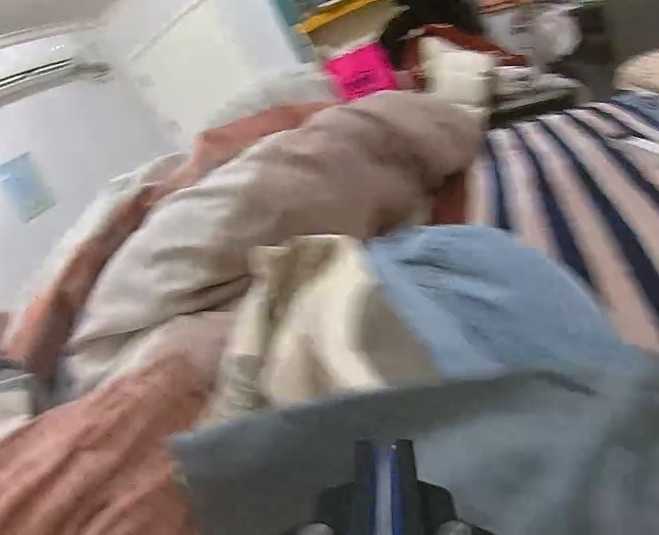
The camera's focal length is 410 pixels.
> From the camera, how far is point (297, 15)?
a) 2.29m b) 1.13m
a
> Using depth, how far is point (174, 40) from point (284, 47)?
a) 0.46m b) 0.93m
b
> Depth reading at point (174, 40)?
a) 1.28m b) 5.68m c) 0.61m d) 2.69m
d
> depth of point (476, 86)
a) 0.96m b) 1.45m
b
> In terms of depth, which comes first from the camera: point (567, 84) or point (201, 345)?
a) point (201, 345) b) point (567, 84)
a
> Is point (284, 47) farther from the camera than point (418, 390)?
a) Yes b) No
a
